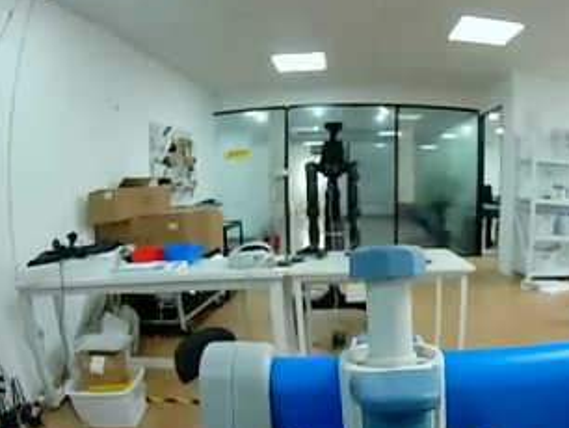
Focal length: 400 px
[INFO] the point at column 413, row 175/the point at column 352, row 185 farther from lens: the point at column 413, row 175
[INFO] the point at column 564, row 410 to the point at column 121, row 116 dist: 12.7ft
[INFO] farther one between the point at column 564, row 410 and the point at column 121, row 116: the point at column 121, row 116
